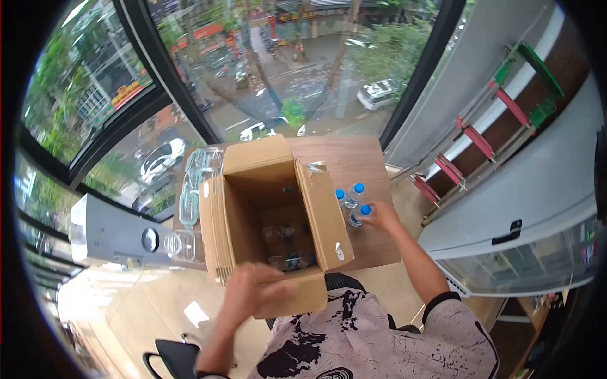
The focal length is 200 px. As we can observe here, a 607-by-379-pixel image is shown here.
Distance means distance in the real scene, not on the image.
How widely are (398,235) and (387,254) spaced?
1.167ft

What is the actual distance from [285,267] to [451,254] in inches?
45.55

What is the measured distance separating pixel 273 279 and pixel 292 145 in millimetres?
668

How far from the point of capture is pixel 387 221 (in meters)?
0.47

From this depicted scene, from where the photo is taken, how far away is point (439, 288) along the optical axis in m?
0.32

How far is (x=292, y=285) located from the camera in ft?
0.95

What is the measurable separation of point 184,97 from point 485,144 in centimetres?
145.8

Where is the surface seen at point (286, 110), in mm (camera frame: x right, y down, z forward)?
(-894, -2173, 6225)

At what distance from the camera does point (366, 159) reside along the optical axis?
0.82m

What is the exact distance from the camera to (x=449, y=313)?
22.1 centimetres

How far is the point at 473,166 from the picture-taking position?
1172 mm

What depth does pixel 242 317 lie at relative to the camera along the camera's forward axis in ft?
0.78

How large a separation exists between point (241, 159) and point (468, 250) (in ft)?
5.08

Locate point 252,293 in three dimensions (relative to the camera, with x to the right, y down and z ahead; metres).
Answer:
(-0.096, 0.187, 0.257)

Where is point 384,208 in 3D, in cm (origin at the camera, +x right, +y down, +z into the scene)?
(19.6, 9.0, 50.7)

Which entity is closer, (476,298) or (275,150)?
(275,150)

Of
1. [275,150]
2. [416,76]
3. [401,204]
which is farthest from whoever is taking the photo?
[401,204]

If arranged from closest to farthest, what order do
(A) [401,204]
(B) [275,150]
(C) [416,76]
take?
(B) [275,150]
(C) [416,76]
(A) [401,204]

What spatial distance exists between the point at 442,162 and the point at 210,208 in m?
1.24

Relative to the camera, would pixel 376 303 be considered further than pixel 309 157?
No

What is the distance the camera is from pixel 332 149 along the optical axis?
2.770 feet

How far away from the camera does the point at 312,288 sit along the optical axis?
0.963ft
